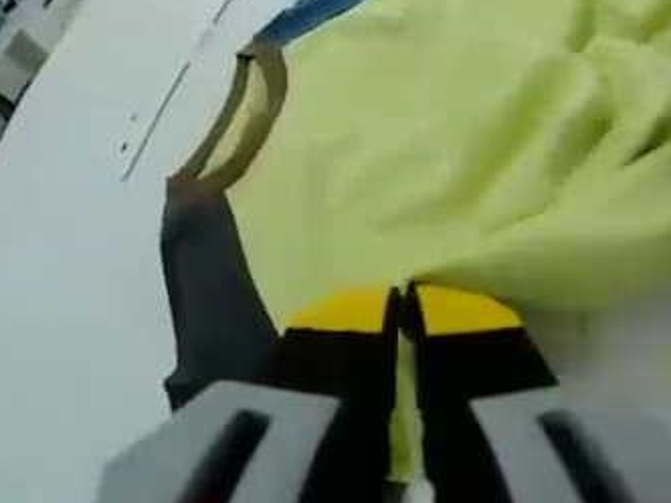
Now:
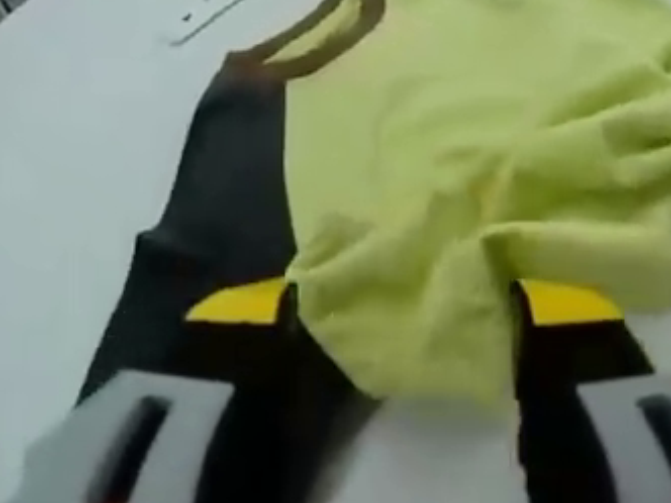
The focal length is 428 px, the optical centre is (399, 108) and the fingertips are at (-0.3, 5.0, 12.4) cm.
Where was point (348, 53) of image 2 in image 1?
[268, 139]
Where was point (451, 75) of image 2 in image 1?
[366, 130]
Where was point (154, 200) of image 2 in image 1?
[164, 342]
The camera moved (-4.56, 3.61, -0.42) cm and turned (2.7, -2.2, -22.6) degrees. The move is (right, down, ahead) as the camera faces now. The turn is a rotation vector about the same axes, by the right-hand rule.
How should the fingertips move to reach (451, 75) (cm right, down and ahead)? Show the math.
In image 1: (366, 130)
Lens distortion: small
Corrected for the turn = (366, 130) rotated by (-2.7, 2.2, 22.6) degrees = (372, 138)
Disparity in x = 372 - 451 = -79 px
Pixels from centre = 372 - 399 = -27 px
Depth = (focal length * move right - pixels from centre * move ahead) / disparity = (428 * (-4.56) - (-27) * (-0.42)) / (-79) = (-1951.68 - 11.34) / (-79) = -1963.02 / (-79) = 24.8 cm
Right of the camera = (x - centre x) * depth / focal length = (451 - 399) * 24.8 / 428 = 3.0 cm
Down from the camera = (y - centre y) * depth / focal length = (75 - 108) * 24.8 / 428 = -1.9 cm
From the fingertips = (right, down, depth) - fingertips = (3.0, -1.9, 24.8) - (-0.3, 5.0, 12.4) = (3.3, -6.9, 12.4) cm
Between the fingers? no
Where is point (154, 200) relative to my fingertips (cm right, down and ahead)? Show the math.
In image 1: (164, 342)
Lens distortion: too large to triangulate
Depth ~ 22.0 cm
Right of the camera ~ -14.6 cm
Down from the camera ~ 5.5 cm
From the fingertips = (right, down, depth) - fingertips = (-14.6, 5.5, 22.0) - (-0.3, 5.0, 12.4) = (-14.3, 0.5, 9.6) cm
Between the fingers? no
